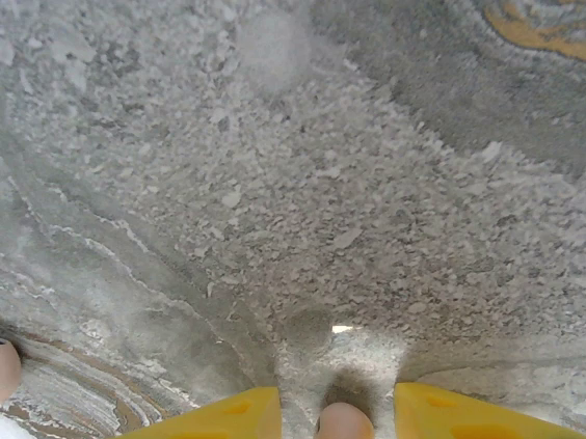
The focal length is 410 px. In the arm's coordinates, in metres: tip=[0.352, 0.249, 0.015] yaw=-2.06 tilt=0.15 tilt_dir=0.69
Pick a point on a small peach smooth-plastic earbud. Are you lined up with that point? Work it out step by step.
Small peach smooth-plastic earbud: pixel (345, 431)
Going straight down, the gripper lands at: (338, 402)
Error right in the image ≈ 0.003 m
Error up in the image ≈ -0.002 m
Image right, in the arm's axes = (cos(yaw), sin(yaw)) = (cos(-2.06), sin(-2.06)) = (-0.470, -0.883)
Image up, in the arm's axes = (-sin(yaw), cos(yaw)) = (0.883, -0.470)
Move = error right × image right + error up × image up = 0.003 × (-0.470, -0.883) + (-0.002) × (0.883, -0.470) = (-0.003, -0.002) m
Target = tip + move = (0.352, 0.249) + (-0.003, -0.002) = (0.349, 0.247) m
Distance to move = √((-0.003)² + (-0.002)²) = 0.004 m
Lined up (within 0.02 m)? 0.004 < 0.02, so yes
